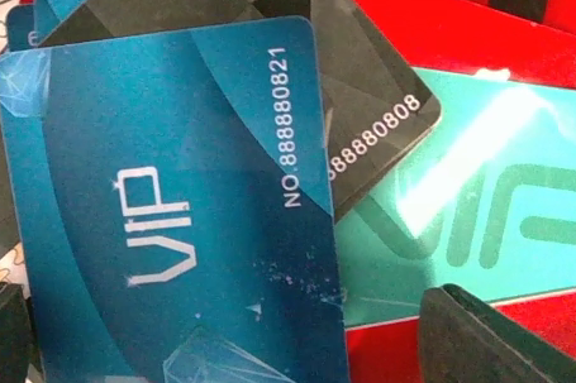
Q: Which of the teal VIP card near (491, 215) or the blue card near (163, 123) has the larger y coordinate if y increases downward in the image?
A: the teal VIP card
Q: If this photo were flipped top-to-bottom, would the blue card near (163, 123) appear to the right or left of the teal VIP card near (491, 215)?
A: left
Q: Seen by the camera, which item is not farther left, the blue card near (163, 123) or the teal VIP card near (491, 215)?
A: the teal VIP card
